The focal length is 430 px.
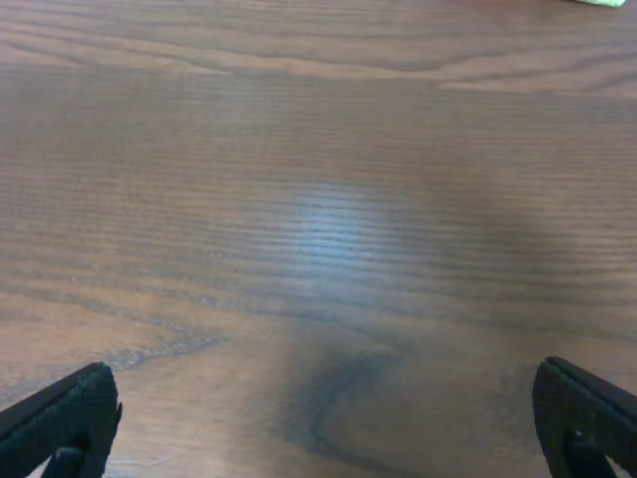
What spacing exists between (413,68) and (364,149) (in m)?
0.082

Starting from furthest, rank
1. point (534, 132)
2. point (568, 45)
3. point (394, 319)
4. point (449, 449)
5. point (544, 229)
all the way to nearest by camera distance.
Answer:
point (568, 45) > point (534, 132) > point (544, 229) > point (394, 319) > point (449, 449)

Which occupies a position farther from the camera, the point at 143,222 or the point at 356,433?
the point at 143,222

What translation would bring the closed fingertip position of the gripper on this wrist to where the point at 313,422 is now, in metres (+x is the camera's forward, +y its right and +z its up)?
(0.084, -0.001, -0.042)

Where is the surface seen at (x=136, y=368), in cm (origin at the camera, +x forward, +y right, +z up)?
(19.0, -8.1, -5.7)

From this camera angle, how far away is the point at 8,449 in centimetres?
6.3

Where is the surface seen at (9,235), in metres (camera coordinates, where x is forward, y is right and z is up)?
(0.224, -0.163, 0.002)

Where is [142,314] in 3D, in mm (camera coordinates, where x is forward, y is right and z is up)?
(202, -83, -35)

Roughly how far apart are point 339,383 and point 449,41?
0.251 m

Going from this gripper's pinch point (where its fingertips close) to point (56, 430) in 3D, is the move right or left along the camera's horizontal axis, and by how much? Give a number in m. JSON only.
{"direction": "left", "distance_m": 0.045}

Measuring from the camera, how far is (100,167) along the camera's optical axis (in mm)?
248

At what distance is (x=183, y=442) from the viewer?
0.174 meters

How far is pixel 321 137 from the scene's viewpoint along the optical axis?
0.851 ft

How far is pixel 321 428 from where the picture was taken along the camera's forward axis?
0.178 m

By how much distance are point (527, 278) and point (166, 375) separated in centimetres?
17.6

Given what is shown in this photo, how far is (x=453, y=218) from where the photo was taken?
9.06 inches

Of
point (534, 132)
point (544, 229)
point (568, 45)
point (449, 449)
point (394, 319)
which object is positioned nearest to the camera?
point (449, 449)

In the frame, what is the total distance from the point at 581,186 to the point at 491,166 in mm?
50

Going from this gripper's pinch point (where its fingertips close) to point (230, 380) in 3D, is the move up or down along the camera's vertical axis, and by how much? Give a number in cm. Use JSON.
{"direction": "down", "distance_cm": 2.7}

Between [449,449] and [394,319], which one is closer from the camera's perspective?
[449,449]

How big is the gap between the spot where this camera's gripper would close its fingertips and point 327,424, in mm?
94

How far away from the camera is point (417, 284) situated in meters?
0.211

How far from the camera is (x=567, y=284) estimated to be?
210mm

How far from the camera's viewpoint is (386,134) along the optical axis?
0.856ft

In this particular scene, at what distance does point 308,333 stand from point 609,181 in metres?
0.191

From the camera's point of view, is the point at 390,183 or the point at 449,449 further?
the point at 390,183

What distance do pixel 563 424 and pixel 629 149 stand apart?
0.238m
